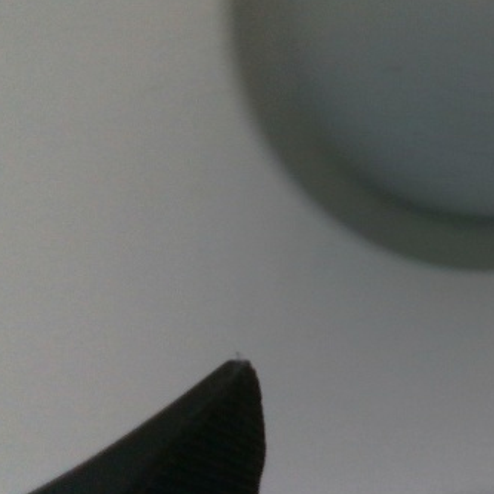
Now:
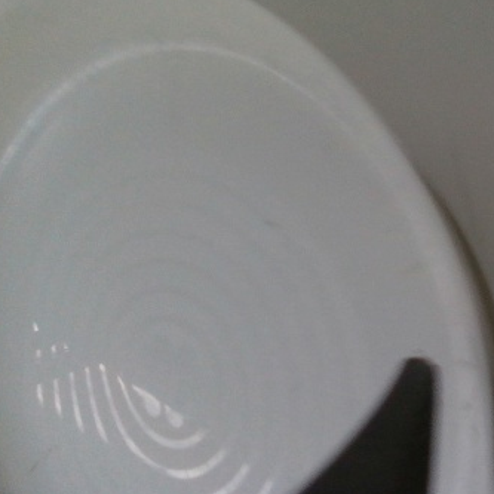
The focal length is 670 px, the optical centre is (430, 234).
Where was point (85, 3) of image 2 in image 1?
out of view
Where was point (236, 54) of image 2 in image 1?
out of view
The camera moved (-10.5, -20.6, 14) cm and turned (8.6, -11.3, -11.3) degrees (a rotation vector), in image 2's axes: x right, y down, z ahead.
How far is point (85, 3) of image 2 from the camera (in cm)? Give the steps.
Match in image 1: out of view, so can't triangulate
Estimated depth ~ 20.8 cm
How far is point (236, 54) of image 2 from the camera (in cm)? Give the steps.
Match in image 1: out of view, so can't triangulate
Estimated depth ~ 19.9 cm
